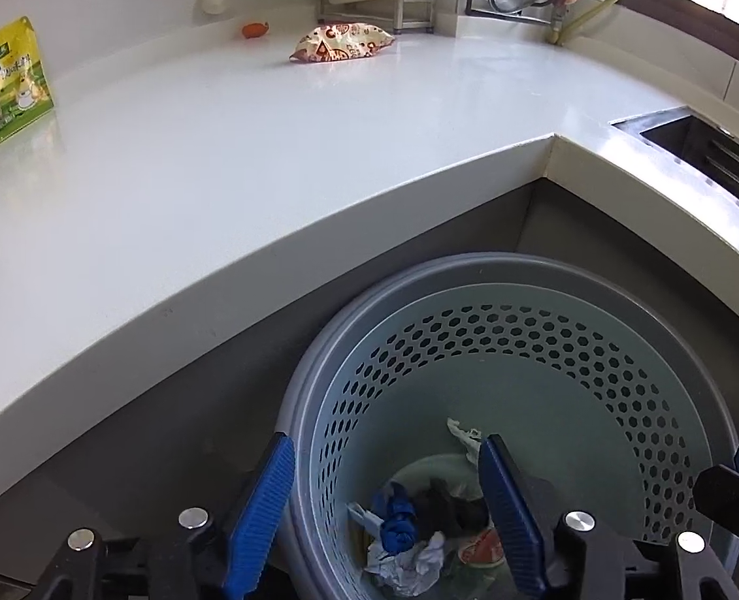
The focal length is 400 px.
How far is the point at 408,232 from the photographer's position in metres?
0.206

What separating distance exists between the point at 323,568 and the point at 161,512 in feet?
0.426

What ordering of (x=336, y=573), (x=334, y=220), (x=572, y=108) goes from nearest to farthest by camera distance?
(x=336, y=573), (x=334, y=220), (x=572, y=108)

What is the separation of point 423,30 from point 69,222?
590 mm

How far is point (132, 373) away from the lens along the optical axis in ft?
0.438

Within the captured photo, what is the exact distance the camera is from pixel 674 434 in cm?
20.2

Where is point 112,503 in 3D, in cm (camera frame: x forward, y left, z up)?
(16.0, 13.8, -10.3)

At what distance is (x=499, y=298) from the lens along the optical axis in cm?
26.2

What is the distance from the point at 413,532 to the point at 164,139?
14.12 inches

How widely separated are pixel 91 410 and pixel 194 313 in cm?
5.9

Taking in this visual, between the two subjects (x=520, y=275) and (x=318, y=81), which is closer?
(x=520, y=275)

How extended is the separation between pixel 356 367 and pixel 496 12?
0.621 meters

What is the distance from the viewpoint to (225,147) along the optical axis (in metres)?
0.213

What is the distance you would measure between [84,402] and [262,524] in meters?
0.095

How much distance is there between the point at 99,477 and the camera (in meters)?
0.147

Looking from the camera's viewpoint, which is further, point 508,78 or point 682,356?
point 508,78

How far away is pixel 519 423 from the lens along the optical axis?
34.0cm

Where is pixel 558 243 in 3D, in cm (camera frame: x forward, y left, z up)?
(30.9, -15.8, 5.0)

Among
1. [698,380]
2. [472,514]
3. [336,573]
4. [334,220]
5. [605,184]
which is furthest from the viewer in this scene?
[472,514]

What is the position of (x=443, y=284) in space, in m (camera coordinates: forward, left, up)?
(0.244, -0.046, 0.010)

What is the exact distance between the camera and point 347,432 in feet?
0.814

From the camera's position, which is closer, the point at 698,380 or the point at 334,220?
the point at 334,220

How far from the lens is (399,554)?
28.5 cm
